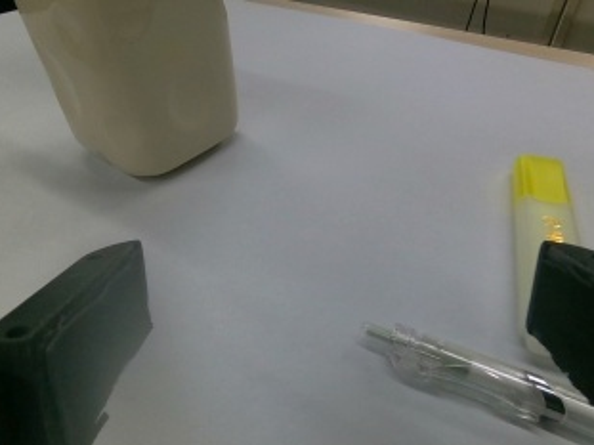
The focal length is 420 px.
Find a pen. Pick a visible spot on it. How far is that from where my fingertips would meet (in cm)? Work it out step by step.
Where the fingertips would meet: pixel (332, 253), depth ≈ 11.2 cm
Pen: pixel (531, 400), depth ≈ 12.9 cm
Ahead = object depth - fingertip depth = 12.9 - 11.2 = 1.7 cm
Right of the fingertips ≈ 6.4 cm
Down from the fingertips ≈ 4.7 cm
Total distance = √(ahead² + right² + down²) = √(1.7² + 6.4² + 4.7²) = 8.1 cm
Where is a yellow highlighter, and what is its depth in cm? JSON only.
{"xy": [543, 207], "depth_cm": 18.7}
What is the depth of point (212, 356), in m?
0.150
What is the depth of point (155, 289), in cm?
17.3
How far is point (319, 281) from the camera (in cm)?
17.4
